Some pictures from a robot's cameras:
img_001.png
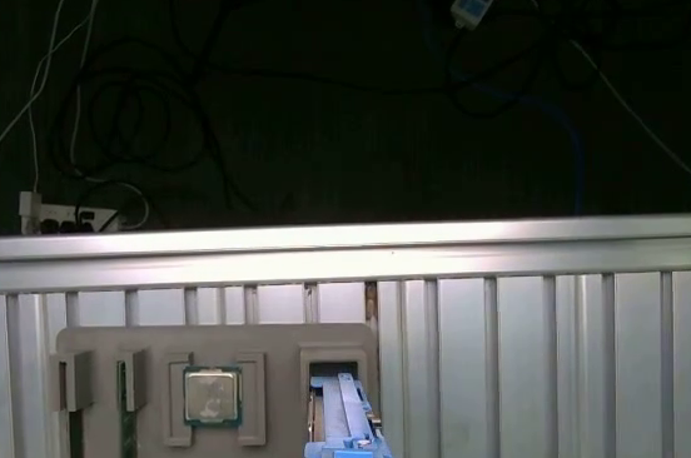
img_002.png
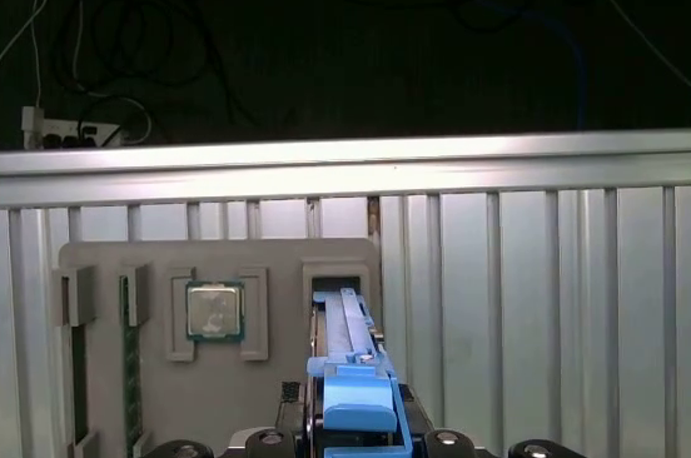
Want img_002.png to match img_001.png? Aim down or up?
up
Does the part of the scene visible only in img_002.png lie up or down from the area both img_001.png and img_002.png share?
down
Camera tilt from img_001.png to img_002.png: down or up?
down
